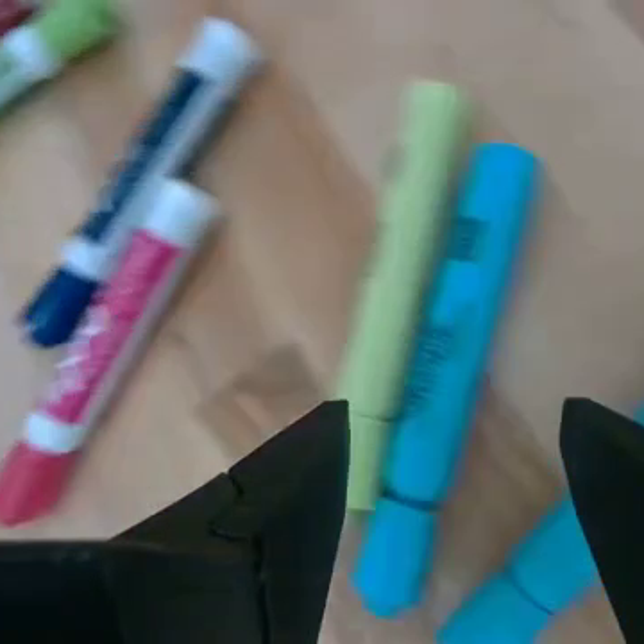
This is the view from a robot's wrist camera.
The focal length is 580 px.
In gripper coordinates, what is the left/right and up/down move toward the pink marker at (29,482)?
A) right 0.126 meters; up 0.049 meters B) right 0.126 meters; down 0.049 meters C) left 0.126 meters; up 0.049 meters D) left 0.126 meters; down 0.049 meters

D

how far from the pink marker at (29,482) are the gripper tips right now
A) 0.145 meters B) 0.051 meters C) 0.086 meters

A

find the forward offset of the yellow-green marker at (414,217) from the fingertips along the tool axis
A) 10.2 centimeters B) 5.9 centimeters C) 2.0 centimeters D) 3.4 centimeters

B

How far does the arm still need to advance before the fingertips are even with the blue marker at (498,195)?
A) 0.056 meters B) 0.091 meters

A

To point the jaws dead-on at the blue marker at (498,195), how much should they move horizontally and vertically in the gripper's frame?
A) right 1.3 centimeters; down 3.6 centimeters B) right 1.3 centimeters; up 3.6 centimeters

B

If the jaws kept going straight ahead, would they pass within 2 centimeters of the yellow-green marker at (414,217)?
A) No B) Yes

A

